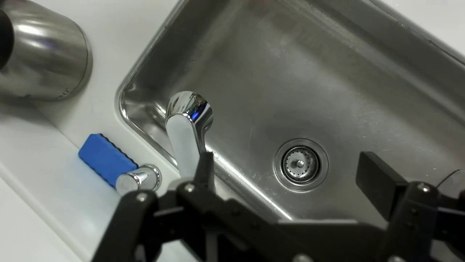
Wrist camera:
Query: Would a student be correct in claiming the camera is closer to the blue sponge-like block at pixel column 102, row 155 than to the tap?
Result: no
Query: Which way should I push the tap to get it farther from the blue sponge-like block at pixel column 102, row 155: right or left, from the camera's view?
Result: right
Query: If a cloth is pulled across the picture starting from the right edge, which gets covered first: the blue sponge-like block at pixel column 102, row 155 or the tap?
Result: the tap
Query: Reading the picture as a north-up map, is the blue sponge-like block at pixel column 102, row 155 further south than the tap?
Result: yes
